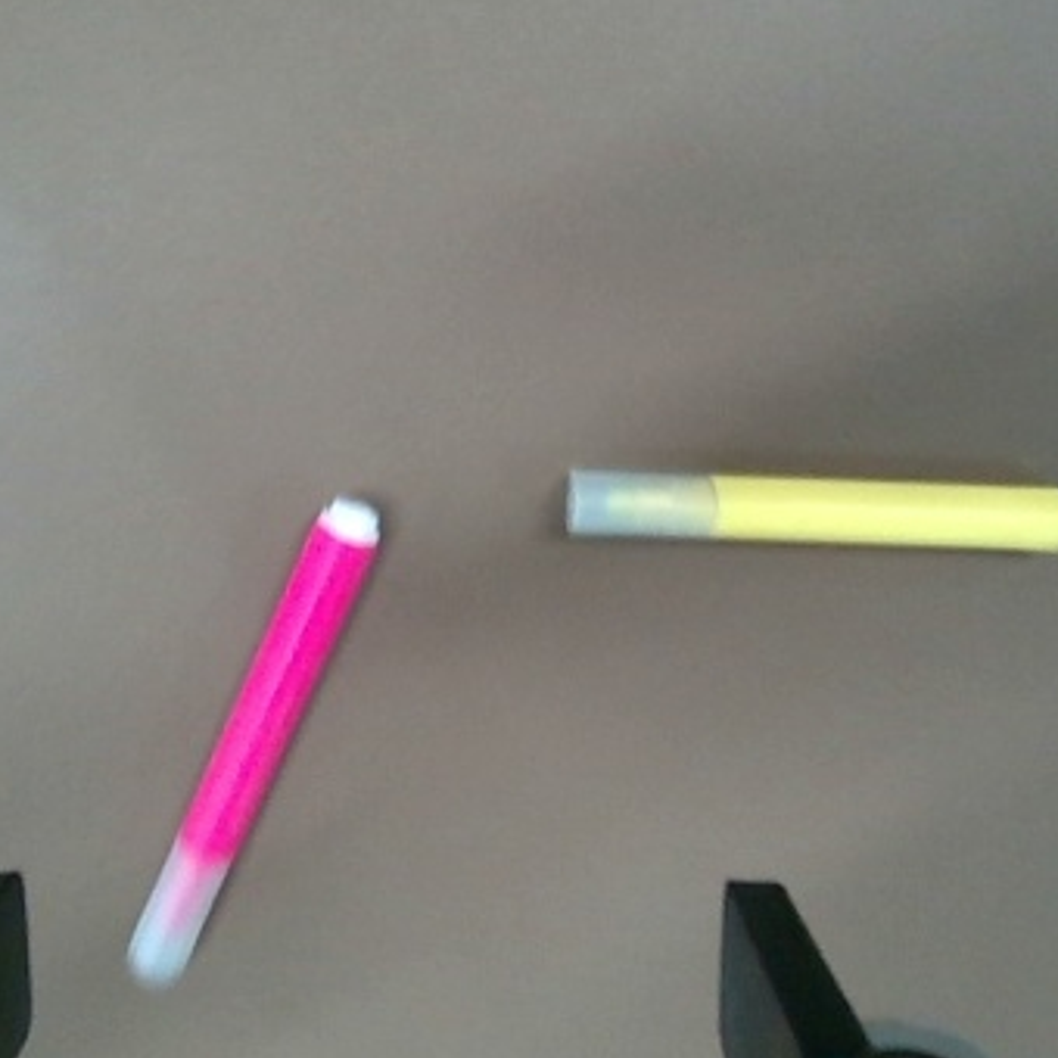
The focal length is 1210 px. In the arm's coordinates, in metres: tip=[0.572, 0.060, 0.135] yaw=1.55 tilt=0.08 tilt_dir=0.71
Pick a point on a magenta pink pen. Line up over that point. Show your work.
Magenta pink pen: pixel (340, 552)
Where the gripper would land: (389, 608)
Offset right in the picture ≈ -0.010 m
Offset up in the picture ≈ 0.018 m
Picture right, in the arm's axes = (cos(yaw), sin(yaw)) = (cos(1.55), sin(1.55)) = (0.021, 1.000)
Picture up, in the arm's axes = (-sin(yaw), cos(yaw)) = (-1.000, 0.021)
Move = offset right * picture right + offset up * picture up = -0.010 * (0.021, 1.000) + 0.018 * (-1.000, 0.021) = (-0.018, -0.010) m
Goal = tip + move = (0.572, 0.060) + (-0.018, -0.010) = (0.554, 0.050) m
Length of the move = sqrt((-0.018)^2 + (-0.010)^2) = 0.021 m
Lined up already (within 0.02 m)? 0.021 >= 0.02, so no
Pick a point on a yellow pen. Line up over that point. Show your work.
Yellow pen: pixel (608, 505)
Where the gripper would land: (389, 608)
Offset right in the picture ≈ 0.054 m
Offset up in the picture ≈ 0.027 m
Picture right, in the arm's axes = (cos(yaw), sin(yaw)) = (cos(1.55), sin(1.55)) = (0.021, 1.000)
Picture up, in the arm's axes = (-sin(yaw), cos(yaw)) = (-1.000, 0.021)
Move = offset right * picture right + offset up * picture up = 0.054 * (0.021, 1.000) + 0.027 * (-1.000, 0.021) = (-0.026, 0.055) m
Goal = tip + move = (0.572, 0.060) + (-0.026, 0.055) = (0.546, 0.115) m
Length of the move = sqrt((-0.026)^2 + 0.055^2) = 0.061 m
Lined up already (within 0.02 m)? 0.061 >= 0.02, so no
